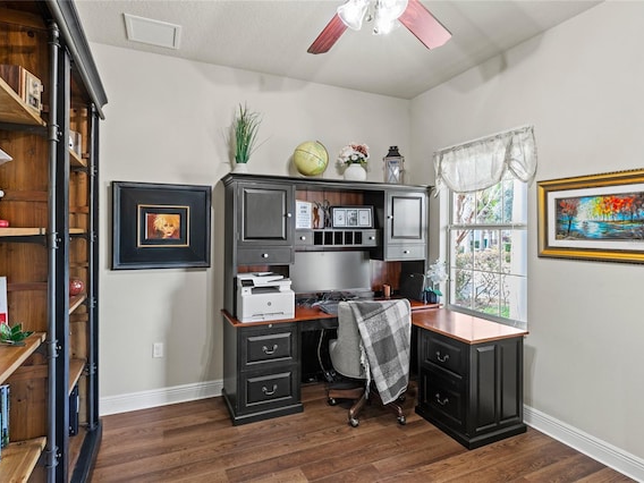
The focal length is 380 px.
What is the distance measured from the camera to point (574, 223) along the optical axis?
258cm

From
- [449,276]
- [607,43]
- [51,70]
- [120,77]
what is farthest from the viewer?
[449,276]

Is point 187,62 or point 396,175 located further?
point 396,175

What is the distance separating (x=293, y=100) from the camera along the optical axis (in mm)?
3499

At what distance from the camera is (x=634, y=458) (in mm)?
2273

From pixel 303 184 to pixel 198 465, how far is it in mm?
2105

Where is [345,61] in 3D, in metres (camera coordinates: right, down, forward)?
(0.19, -1.50, 3.18)

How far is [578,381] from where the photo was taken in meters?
2.56

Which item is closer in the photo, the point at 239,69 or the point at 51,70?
the point at 51,70

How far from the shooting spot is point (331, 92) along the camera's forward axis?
3.68 m

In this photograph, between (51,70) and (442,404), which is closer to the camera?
(51,70)

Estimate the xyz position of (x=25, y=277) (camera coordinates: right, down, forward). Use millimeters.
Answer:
(-1183, 142, 1463)

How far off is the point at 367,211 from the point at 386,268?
0.68m

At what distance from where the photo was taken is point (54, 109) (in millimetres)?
1440

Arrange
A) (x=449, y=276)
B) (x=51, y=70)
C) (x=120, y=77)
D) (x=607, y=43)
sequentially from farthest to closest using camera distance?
(x=449, y=276), (x=120, y=77), (x=607, y=43), (x=51, y=70)

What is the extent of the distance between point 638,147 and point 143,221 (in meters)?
3.32

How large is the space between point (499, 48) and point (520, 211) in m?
1.27

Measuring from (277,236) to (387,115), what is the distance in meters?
1.90

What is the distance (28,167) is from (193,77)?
1972 mm

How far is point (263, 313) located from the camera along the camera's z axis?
2837 millimetres

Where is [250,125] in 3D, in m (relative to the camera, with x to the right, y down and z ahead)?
(-0.63, -1.02, 3.29)

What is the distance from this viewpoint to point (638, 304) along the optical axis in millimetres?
2268

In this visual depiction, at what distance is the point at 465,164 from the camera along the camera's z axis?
11.0ft
